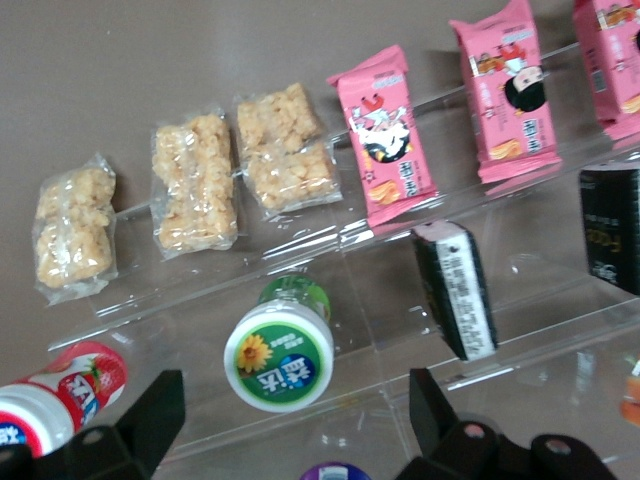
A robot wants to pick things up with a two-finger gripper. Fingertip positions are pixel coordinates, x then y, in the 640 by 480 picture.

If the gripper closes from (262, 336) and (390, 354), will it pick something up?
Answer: No

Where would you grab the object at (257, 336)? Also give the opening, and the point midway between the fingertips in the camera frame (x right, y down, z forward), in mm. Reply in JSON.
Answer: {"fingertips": [[222, 318], [349, 361]], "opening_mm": 77, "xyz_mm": [-22, 57, 222]}

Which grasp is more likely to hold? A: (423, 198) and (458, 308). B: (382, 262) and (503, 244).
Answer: B

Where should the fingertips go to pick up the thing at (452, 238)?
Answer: [[408, 295], [489, 274]]

